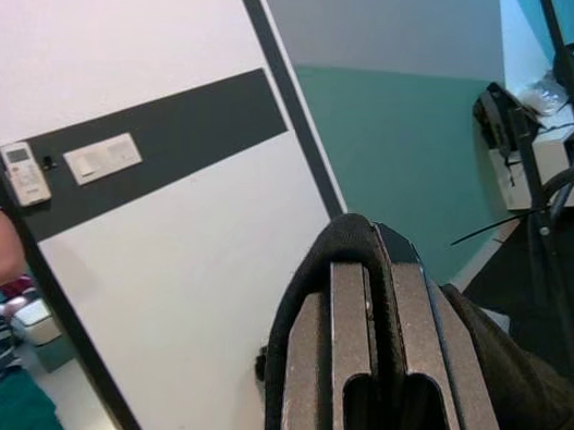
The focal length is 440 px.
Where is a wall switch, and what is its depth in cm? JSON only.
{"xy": [101, 158], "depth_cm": 105.0}
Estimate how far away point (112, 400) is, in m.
1.03
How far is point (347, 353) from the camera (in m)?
0.07
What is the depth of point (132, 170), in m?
1.09
